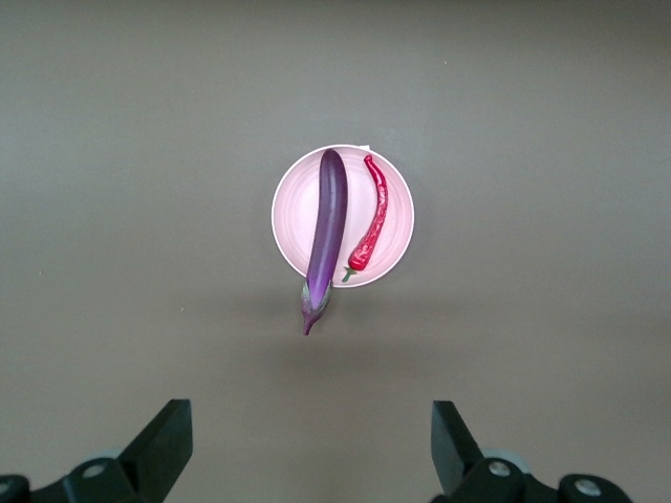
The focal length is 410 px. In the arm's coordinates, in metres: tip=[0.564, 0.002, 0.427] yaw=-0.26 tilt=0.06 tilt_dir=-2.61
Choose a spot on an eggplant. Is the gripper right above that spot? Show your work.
Eggplant: at (331, 214)
Going straight down, the gripper lands at: (344, 260)
Gap right in the picture ≈ -0.016 m
Gap up in the picture ≈ 0.067 m
Picture right, in the arm's axes = (cos(yaw), sin(yaw)) = (cos(-0.26), sin(-0.26)) = (0.966, -0.257)
Picture up, in the arm's axes = (-sin(yaw), cos(yaw)) = (0.257, 0.966)
Move = gap right · picture right + gap up · picture up = -0.016 · (0.966, -0.257) + 0.067 · (0.257, 0.966) = (0.002, 0.069) m
New position = tip + move = (0.564, 0.002) + (0.002, 0.069) = (0.566, 0.071) m
Distance to move = √(0.002² + 0.069²) = 0.069 m
Lined up (within 0.02 m)? 0.069 ≥ 0.02, so no
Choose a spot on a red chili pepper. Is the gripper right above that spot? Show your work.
Red chili pepper: at (360, 257)
Going straight down, the gripper lands at: (344, 260)
Gap right in the picture ≈ 0.021 m
Gap up in the picture ≈ 0.006 m
Picture right, in the arm's axes = (cos(yaw), sin(yaw)) = (cos(-0.26), sin(-0.26)) = (0.966, -0.257)
Picture up, in the arm's axes = (-sin(yaw), cos(yaw)) = (0.257, 0.966)
Move = gap right · picture right + gap up · picture up = 0.021 · (0.966, -0.257) + 0.006 · (0.257, 0.966) = (0.022, 0.000) m
New position = tip + move = (0.564, 0.002) + (0.022, 0.000) = (0.586, 0.002) m
Distance to move = √(0.022² + 0.000²) = 0.022 m
Lined up (within 0.02 m)? 0.022 ≥ 0.02, so no
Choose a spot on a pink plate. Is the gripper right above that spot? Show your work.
Pink plate: at (297, 194)
Going straight down, the gripper lands at: (344, 260)
Gap right in the picture ≈ -0.067 m
Gap up in the picture ≈ 0.095 m
Picture right, in the arm's axes = (cos(yaw), sin(yaw)) = (cos(-0.26), sin(-0.26)) = (0.966, -0.257)
Picture up, in the arm's axes = (-sin(yaw), cos(yaw)) = (0.257, 0.966)
Move = gap right · picture right + gap up · picture up = -0.067 · (0.966, -0.257) + 0.095 · (0.257, 0.966) = (-0.040, 0.109) m
New position = tip + move = (0.564, 0.002) + (-0.040, 0.109) = (0.524, 0.111) m
Distance to move = √((-0.040)² + 0.109²) = 0.116 m
Lined up (within 0.02 m)? 0.116 ≥ 0.02, so no
